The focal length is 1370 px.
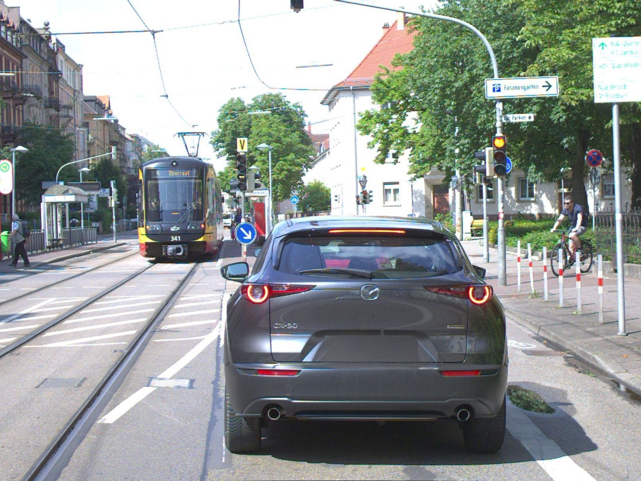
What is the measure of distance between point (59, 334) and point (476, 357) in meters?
10.6

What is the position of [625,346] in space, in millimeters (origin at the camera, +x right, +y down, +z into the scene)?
(3427, 1182, 15405)

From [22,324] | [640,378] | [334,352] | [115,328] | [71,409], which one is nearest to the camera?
[334,352]

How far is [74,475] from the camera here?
8041 mm

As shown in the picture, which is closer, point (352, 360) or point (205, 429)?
point (352, 360)

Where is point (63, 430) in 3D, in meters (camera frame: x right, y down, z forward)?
(-1.82, 1.34, 9.78)

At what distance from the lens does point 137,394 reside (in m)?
11.7

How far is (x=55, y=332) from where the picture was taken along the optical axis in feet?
59.8

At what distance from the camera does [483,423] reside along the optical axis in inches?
333

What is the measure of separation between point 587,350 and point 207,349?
170 inches

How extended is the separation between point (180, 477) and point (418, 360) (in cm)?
157

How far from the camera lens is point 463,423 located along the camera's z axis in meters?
8.65

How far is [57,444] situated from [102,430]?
0.63 metres

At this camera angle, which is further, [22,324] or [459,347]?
[22,324]

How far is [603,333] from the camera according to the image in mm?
16861

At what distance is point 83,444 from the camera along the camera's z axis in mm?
9072

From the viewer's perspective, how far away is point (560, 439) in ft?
32.3

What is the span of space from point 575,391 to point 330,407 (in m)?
4.87

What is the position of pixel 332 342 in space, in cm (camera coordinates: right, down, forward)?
(7, 60, 814)

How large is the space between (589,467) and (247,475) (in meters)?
2.22

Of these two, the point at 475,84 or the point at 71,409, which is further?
the point at 475,84

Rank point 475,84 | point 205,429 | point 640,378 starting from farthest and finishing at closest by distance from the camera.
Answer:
point 475,84 > point 640,378 > point 205,429

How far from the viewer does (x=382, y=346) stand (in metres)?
8.25
